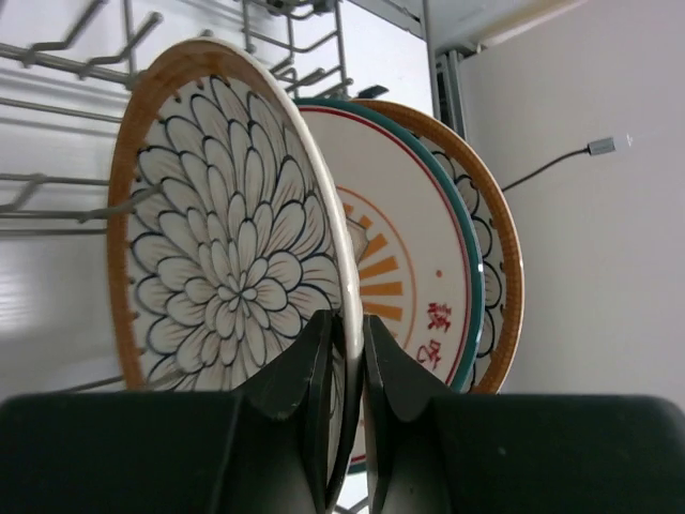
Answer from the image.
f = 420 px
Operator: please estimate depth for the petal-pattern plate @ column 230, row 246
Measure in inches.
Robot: 7.9 in.
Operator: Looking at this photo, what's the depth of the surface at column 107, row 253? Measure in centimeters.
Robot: 24.3 cm.
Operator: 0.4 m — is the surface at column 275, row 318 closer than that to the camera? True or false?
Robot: True.
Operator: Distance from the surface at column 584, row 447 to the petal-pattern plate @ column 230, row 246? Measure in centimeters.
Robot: 18.6 cm.
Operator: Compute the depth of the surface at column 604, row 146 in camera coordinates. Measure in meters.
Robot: 0.558 m.
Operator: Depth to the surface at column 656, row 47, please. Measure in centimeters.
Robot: 58.6 cm.
